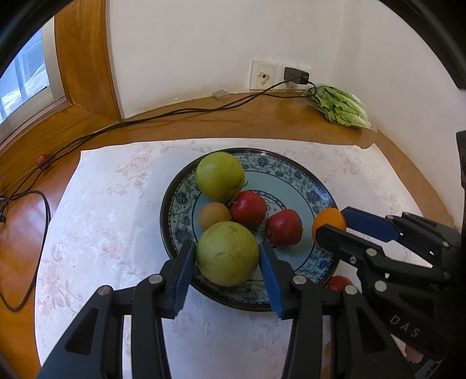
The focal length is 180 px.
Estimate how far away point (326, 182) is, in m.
0.217
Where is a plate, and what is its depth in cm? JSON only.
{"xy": [285, 184], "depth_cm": 19.8}
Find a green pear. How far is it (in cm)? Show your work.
Position in the image: (220, 177)
Endpoints: (202, 159), (237, 193)
Size in the image = √((237 − 202)² + (193 − 159)²) = 49 px
Real size ≈ 4.3 cm
Distance = focal length × real size / size in the image = 180 × 4.3 / 49 = 15.8 cm
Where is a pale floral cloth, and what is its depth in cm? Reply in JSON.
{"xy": [104, 237], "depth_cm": 14.3}
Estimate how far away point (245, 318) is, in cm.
11.6
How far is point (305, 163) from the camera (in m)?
0.239
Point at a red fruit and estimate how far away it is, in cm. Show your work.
Position in the image: (284, 226)
Endpoints: (284, 209), (284, 245)
Size in the image = 245 − 209 = 36 px
Real size ≈ 3.0 cm
Distance = focal length × real size / size in the image = 180 × 3.0 / 36 = 15.0 cm
